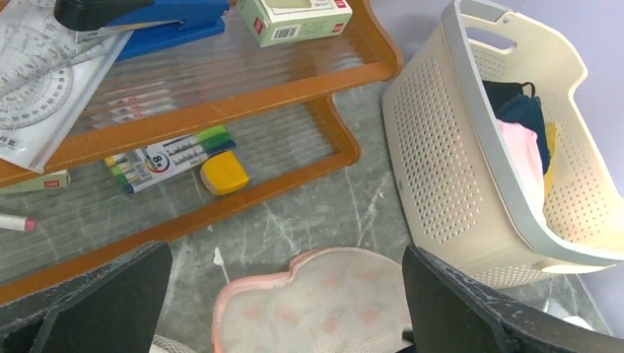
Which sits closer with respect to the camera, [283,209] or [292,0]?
[292,0]

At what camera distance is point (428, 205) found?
0.564 m

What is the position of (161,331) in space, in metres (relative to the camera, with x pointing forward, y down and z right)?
(0.402, 0.151, -0.147)

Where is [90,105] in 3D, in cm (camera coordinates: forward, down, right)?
(31.8, -5.3, -16.7)

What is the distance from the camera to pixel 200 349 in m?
0.410

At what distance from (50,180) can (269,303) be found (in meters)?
0.248

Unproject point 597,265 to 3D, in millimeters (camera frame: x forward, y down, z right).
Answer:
(464, 98, 313)

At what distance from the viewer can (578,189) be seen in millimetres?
637

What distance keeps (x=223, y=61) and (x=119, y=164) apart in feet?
0.516

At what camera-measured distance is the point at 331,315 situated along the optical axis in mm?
465

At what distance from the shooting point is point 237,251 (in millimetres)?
477

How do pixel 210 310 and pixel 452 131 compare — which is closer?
pixel 210 310

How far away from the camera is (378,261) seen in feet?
1.787

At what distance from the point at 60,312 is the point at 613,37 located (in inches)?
33.70

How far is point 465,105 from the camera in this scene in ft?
1.668

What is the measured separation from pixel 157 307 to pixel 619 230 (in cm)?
63.9

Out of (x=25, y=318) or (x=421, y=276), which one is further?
(x=421, y=276)

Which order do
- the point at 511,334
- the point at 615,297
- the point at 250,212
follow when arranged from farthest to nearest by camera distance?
1. the point at 615,297
2. the point at 250,212
3. the point at 511,334

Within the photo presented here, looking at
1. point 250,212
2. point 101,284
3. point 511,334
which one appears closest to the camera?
point 511,334

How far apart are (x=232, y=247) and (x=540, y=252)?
0.328 m

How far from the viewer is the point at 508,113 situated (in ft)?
1.947

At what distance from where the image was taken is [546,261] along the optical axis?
464 millimetres

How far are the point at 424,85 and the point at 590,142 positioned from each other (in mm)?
268
